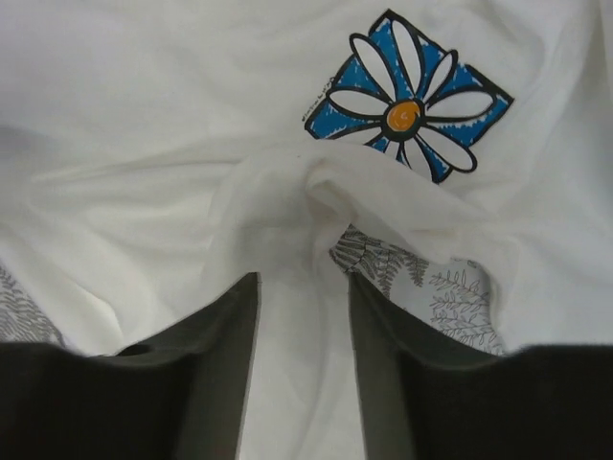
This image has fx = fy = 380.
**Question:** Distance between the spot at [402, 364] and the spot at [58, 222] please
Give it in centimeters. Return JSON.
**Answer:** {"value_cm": 28.5}

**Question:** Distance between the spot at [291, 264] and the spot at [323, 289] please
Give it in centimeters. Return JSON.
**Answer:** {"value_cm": 2.4}

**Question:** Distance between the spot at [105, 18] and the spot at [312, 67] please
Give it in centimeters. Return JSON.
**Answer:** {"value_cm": 12.6}

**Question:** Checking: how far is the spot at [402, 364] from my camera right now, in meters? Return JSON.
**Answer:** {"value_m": 0.064}

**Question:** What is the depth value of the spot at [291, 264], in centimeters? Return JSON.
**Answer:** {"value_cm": 21.3}

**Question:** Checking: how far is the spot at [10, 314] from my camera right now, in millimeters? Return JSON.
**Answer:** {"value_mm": 314}

